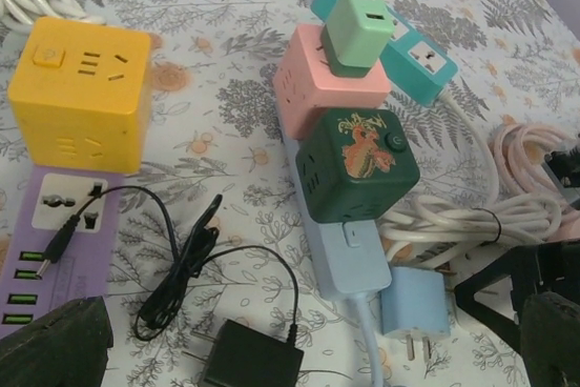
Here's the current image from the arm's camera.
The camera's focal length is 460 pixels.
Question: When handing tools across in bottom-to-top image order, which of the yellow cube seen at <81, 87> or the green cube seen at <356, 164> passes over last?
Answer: The yellow cube.

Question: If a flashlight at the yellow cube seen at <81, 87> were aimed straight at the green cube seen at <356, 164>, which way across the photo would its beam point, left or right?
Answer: Right.

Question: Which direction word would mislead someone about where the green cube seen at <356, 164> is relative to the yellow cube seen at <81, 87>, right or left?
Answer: Left.

